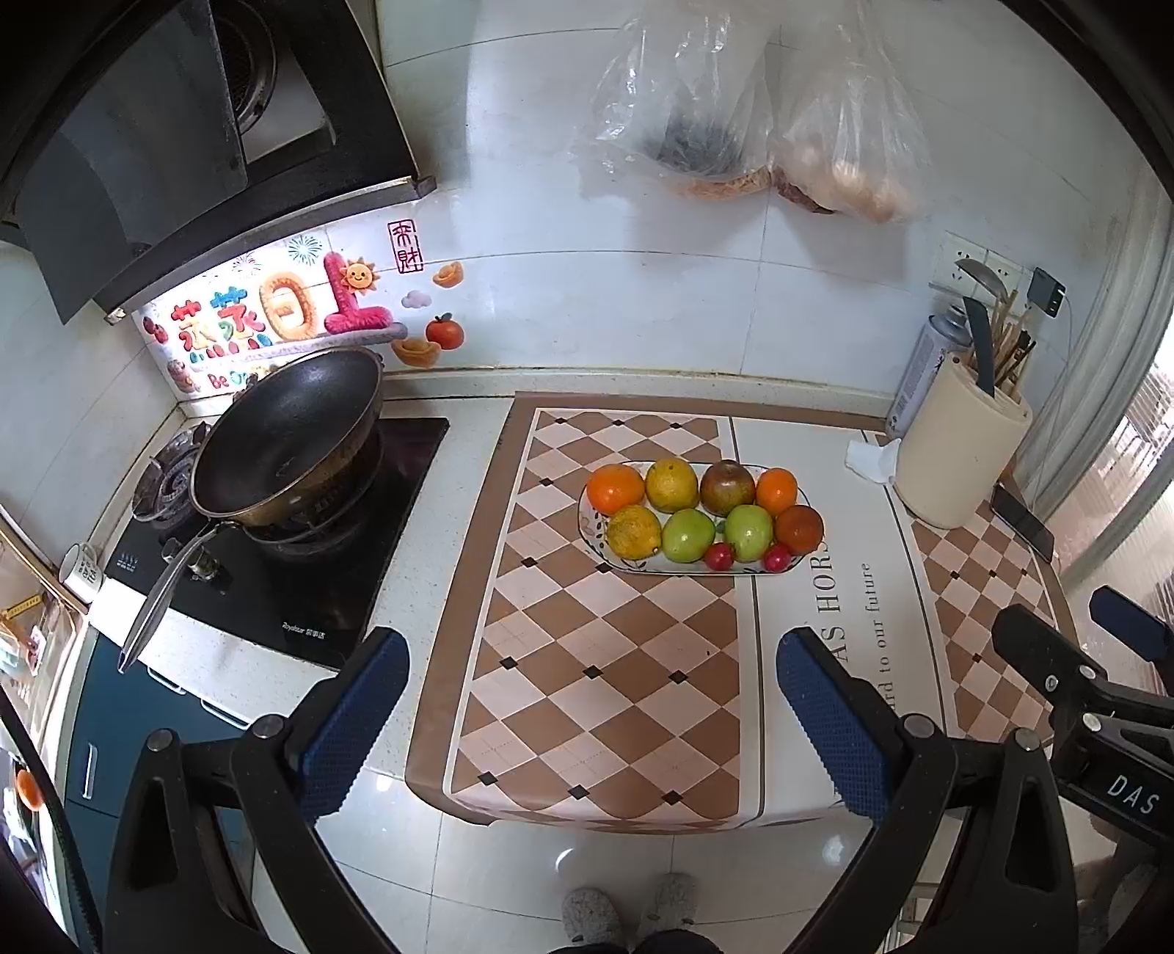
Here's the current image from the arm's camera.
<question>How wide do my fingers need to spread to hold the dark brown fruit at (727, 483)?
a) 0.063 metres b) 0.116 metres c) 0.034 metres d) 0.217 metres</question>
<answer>a</answer>
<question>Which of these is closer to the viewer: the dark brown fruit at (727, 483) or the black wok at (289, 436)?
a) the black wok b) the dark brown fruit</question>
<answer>b</answer>
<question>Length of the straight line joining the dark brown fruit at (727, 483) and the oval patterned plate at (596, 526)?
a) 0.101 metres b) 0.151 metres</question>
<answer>b</answer>
